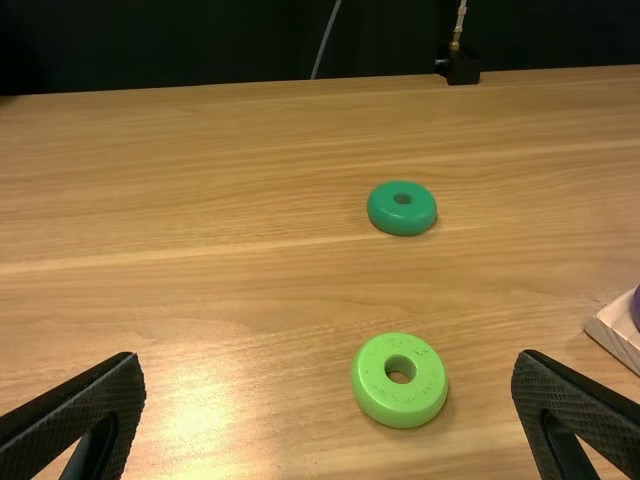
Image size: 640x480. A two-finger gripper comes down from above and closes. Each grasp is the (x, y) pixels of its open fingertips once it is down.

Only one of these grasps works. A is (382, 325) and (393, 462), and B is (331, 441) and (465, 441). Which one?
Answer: A

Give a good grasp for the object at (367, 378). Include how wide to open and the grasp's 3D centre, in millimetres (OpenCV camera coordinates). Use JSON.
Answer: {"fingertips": [[334, 365], [462, 407]], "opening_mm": 73, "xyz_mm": [41, 83, 218]}

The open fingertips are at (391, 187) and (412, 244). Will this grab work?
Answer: Yes

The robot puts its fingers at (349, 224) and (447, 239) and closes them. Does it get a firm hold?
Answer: No

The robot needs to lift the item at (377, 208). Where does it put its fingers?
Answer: [[355, 206], [447, 220]]

